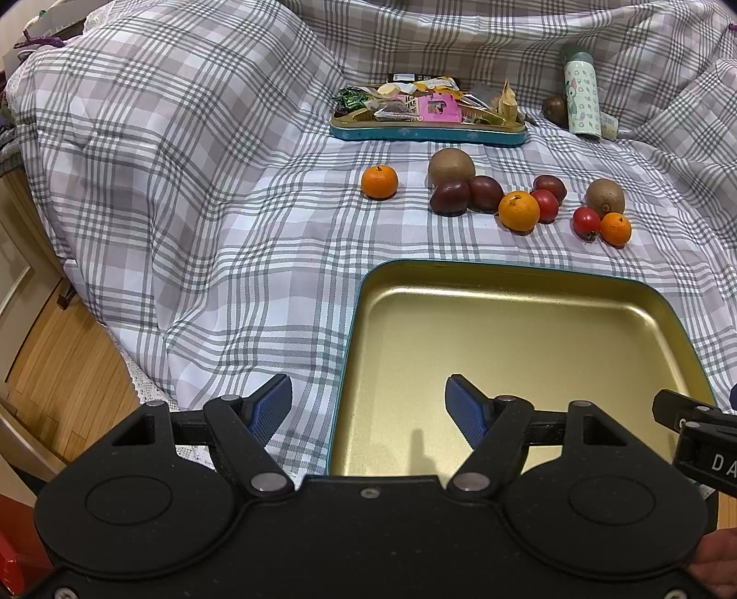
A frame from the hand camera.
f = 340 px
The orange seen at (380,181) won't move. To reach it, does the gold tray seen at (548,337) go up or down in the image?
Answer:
up
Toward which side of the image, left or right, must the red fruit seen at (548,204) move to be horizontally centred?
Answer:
left
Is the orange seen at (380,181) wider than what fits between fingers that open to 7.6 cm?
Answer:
No
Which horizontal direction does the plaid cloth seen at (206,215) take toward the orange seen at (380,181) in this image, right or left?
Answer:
right
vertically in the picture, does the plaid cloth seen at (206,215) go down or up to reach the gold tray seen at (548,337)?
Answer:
down
